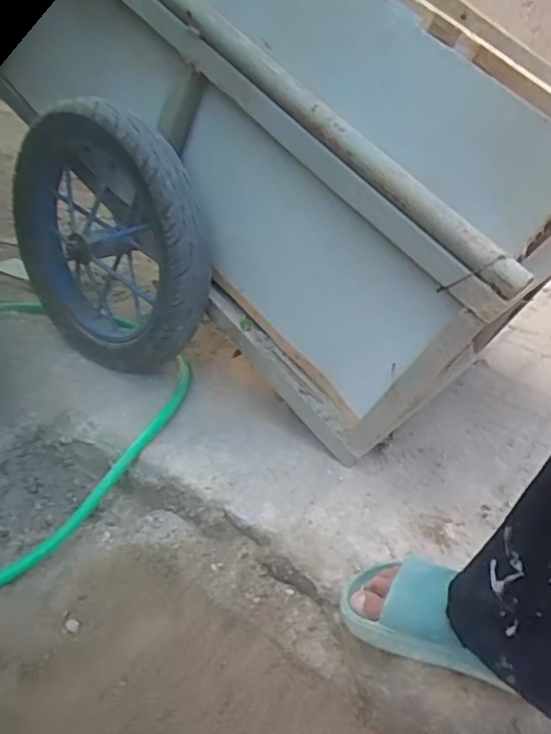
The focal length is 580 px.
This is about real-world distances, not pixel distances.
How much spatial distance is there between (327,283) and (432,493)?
39.7cm

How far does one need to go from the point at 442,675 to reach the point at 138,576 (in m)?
0.446

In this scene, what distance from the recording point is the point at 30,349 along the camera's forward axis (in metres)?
1.104

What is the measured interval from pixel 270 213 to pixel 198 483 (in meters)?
0.444

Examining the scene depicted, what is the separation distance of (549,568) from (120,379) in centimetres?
82.8

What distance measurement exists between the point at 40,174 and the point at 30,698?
2.696ft

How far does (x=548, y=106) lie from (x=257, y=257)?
0.480 meters

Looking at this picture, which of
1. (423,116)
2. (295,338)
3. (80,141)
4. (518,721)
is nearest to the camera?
(518,721)

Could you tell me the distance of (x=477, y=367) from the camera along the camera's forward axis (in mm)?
1306

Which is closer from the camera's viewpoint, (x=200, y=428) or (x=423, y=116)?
(x=423, y=116)

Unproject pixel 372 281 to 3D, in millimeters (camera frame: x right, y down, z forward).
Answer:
(168, -147, 1009)

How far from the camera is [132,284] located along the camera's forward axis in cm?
103.7

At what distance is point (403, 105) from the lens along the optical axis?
0.756 meters

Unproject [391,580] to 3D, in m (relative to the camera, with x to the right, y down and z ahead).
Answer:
(0.142, 0.261, 0.713)

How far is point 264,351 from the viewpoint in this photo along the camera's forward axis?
103.7 cm

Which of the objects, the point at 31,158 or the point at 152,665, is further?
the point at 31,158

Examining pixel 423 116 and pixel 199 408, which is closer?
pixel 423 116

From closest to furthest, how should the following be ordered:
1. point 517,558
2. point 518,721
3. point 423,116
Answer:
point 517,558 → point 518,721 → point 423,116

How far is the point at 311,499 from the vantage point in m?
0.892

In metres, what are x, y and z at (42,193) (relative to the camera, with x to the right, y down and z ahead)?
(-0.426, -0.316, 1.068)

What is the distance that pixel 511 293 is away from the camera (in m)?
0.726

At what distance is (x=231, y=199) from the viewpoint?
941mm

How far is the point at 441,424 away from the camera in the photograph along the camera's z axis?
1.104m
